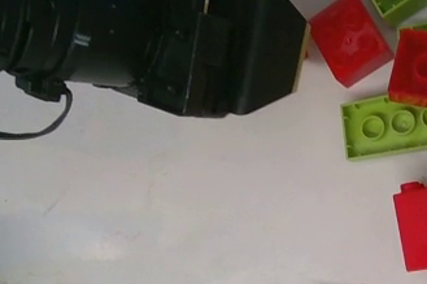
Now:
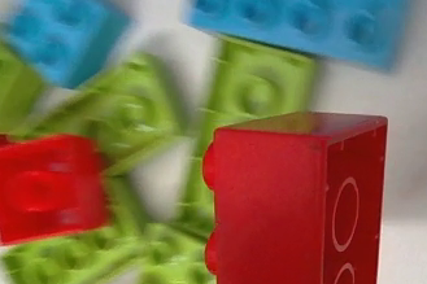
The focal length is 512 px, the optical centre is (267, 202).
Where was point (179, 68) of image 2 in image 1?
out of view
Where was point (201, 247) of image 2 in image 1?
out of view
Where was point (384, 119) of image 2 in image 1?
out of view
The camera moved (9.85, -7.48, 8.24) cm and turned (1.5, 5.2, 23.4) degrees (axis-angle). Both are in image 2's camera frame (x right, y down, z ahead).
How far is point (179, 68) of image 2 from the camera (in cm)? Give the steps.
Match in image 1: out of view, so can't triangulate
Estimated depth ≈ 17.9 cm
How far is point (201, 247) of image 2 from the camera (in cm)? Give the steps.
Match in image 1: out of view, so can't triangulate
Estimated depth ≈ 16.3 cm
